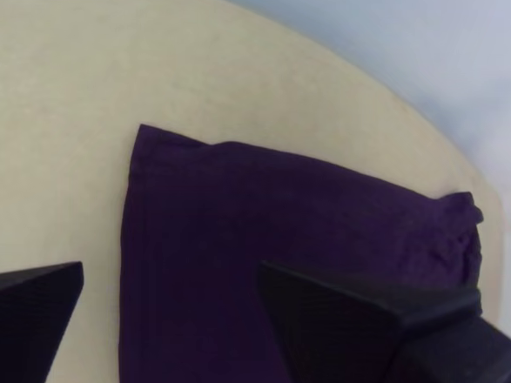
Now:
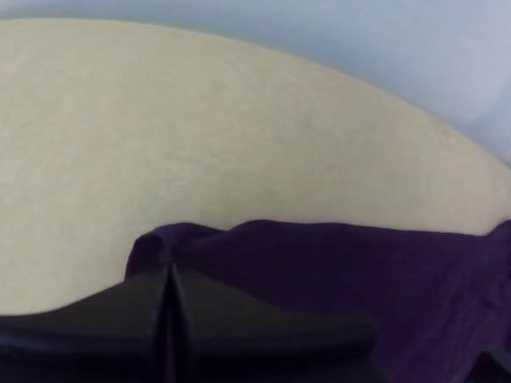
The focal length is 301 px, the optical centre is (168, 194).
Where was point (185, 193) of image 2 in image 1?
[186, 116]
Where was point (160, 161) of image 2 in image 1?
[165, 89]
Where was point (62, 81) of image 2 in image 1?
[78, 16]
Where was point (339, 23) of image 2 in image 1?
[321, 3]
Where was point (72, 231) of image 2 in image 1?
[86, 140]
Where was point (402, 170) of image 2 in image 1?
[364, 128]
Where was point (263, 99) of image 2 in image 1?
[251, 53]
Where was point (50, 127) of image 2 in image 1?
[67, 52]
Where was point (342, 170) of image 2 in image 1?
[313, 118]
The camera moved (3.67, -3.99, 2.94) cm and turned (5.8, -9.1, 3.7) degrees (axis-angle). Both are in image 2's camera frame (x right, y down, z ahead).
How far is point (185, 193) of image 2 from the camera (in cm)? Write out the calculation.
Same point in image 1: (186, 116)
Lens distortion: small
Corrected for the turn = (186, 116) rotated by (-5.8, 9.1, -3.7) degrees = (230, 144)
Shift in y = 144 - 193 = -49 px
Pixels from centre = 144 - 194 = -50 px
Depth = (focal length * move down - pixels from centre * move ahead) / shift = (301 * (-3.99) - (-50) * 2.94) / (-49) = (-1200.99 - (-147)) / (-49) = -1053.99 / (-49) = 21.5 cm
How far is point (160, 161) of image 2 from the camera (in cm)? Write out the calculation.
Same point in image 1: (165, 89)
Lens distortion: too large to triangulate
Depth ≈ 21.3 cm
